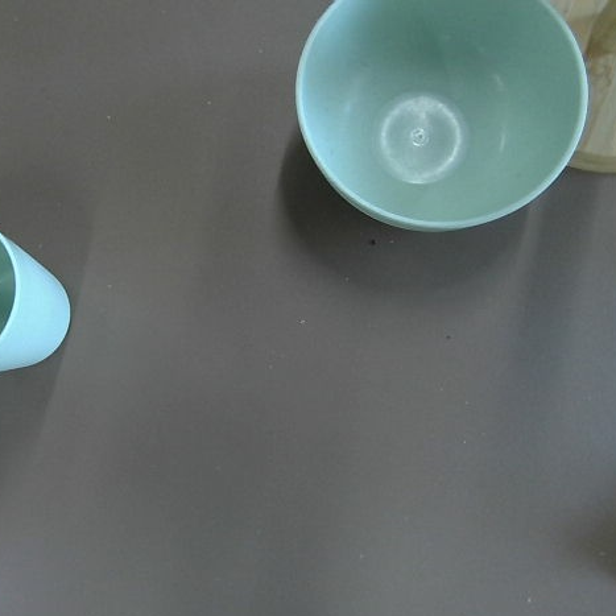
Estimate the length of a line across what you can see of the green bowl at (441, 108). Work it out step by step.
Actual span ~ 13.2 cm
Edge pixels: (298, 115), (585, 115)
Apparent span = 585 - 298 = 287 px
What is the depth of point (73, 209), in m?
0.350
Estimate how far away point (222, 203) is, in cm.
34.5
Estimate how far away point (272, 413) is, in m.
0.328
